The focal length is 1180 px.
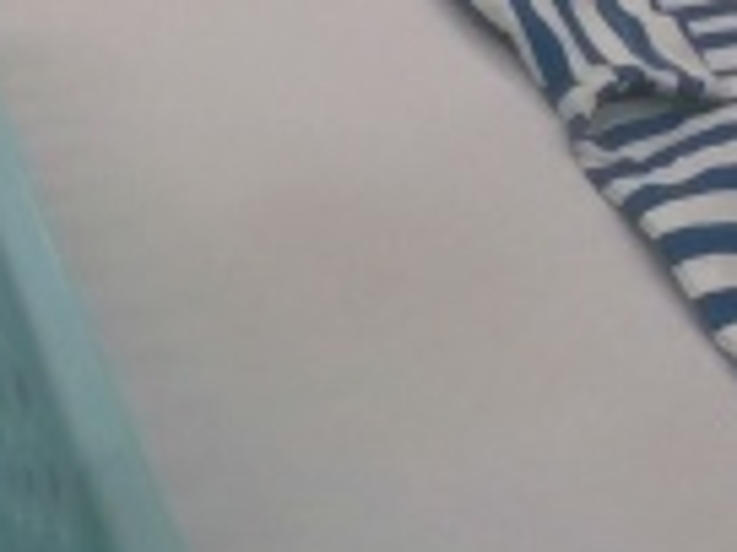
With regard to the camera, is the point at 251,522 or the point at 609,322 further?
the point at 609,322

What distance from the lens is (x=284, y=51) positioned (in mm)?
338

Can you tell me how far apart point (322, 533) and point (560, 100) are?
15.6 cm

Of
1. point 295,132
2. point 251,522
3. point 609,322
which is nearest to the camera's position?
point 251,522

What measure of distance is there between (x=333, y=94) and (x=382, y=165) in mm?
35

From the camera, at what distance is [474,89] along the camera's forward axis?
328 millimetres

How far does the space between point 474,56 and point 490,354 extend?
0.413 ft

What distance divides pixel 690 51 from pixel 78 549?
273 millimetres

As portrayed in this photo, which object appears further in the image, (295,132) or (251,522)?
(295,132)

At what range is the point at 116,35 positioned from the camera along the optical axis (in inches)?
13.30

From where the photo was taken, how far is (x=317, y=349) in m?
0.24

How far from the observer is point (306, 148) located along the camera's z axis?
0.30 metres

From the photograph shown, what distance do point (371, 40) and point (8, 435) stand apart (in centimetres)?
21.7

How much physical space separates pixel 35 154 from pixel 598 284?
140 millimetres

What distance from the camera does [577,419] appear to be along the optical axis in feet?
0.77

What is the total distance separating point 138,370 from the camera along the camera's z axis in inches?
9.26

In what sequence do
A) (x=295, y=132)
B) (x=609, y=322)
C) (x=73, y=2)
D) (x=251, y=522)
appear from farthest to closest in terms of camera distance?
(x=73, y=2) > (x=295, y=132) > (x=609, y=322) > (x=251, y=522)

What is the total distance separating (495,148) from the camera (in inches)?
12.06

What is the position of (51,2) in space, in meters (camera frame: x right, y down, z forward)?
(-0.095, -0.082, 0.350)

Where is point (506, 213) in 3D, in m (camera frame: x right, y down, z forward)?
(0.033, -0.015, 0.284)

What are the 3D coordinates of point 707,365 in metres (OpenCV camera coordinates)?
(0.071, 0.019, 0.248)

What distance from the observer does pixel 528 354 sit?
0.810 ft
